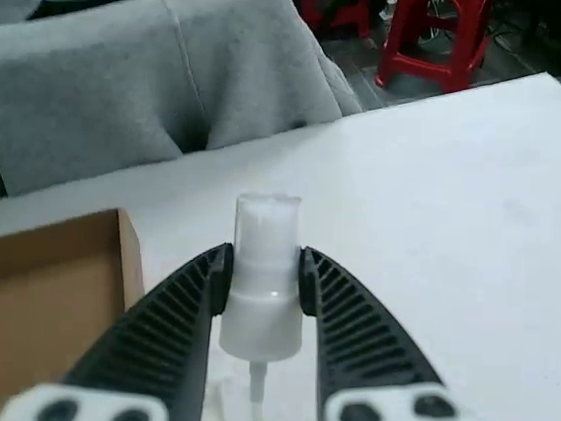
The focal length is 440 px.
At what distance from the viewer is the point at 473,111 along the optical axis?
25.33 inches

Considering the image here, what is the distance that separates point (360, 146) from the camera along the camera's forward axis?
0.600 metres

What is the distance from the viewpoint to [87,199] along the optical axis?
0.545 m

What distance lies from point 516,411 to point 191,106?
474 millimetres

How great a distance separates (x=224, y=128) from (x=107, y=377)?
530mm

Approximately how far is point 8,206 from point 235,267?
0.509m

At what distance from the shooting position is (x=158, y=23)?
1.472 feet

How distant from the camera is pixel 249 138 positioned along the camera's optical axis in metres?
0.616

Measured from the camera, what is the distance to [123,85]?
50.0cm

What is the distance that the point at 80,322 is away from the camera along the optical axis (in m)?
0.431

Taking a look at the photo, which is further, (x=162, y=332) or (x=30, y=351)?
(x=30, y=351)

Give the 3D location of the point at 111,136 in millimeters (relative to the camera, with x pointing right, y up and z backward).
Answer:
(-206, 90, -544)

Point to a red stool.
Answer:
(439, 16)

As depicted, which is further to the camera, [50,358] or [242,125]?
[242,125]

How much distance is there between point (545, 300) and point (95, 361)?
1.508ft

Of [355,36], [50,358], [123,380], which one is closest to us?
[123,380]

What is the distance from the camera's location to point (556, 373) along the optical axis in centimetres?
38.7

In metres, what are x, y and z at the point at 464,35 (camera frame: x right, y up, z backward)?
(0.607, 0.578, -1.477)
